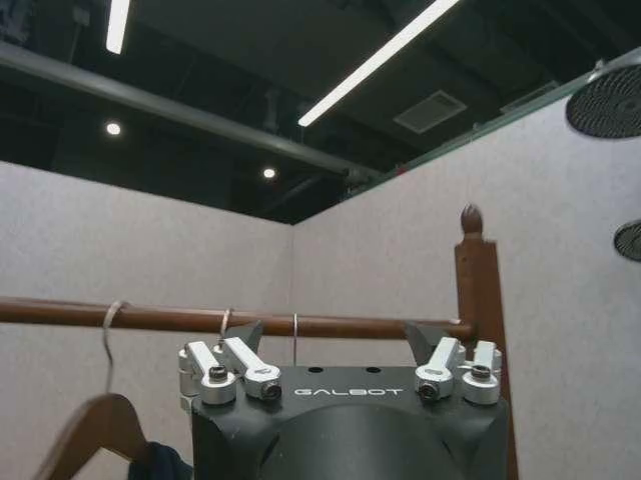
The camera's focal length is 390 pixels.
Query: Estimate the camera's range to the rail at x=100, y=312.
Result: 0.37 m.
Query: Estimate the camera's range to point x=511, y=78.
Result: 3.52 m.
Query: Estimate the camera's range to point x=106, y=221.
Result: 2.10 m.
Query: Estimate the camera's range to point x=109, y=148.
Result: 5.25 m.
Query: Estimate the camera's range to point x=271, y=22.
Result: 3.01 m.
